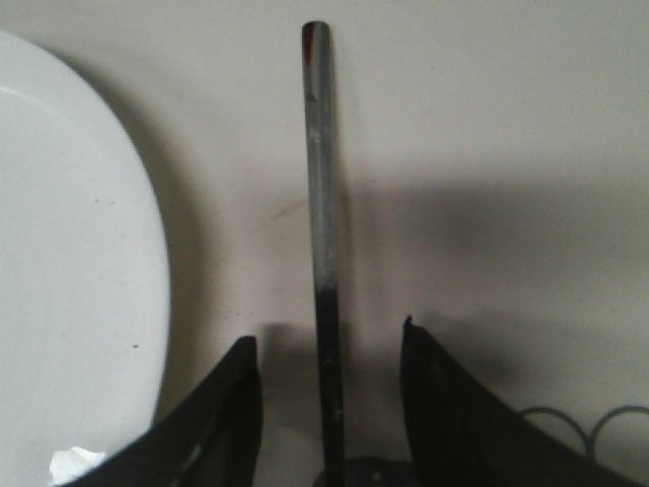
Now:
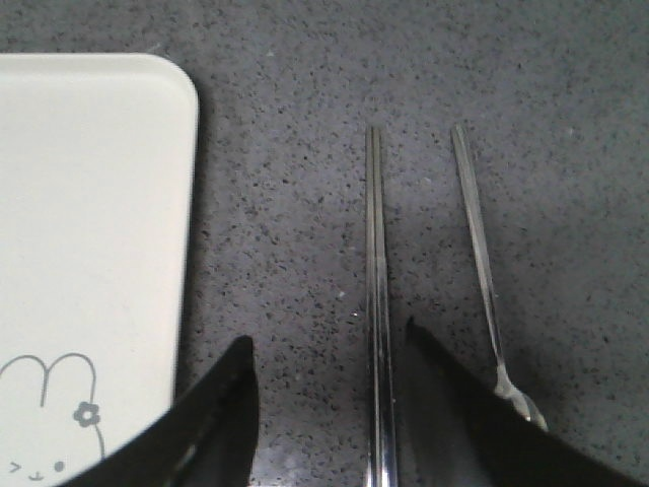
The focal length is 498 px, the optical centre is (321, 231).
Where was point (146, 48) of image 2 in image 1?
out of view
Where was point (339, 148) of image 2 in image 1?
out of view
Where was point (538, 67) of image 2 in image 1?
out of view
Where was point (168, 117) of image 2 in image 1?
out of view
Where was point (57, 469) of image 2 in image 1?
out of view
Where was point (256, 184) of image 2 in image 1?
out of view
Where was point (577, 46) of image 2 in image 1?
out of view
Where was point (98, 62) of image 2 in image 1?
out of view
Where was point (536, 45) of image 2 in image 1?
out of view
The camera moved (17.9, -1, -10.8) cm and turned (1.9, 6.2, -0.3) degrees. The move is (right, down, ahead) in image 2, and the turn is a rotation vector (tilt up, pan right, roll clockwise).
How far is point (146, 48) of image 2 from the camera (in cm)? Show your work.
In image 1: out of view, so can't triangulate
Depth ≈ 28.7 cm
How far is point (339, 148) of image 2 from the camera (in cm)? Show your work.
In image 1: out of view, so can't triangulate
Depth ≈ 27.2 cm
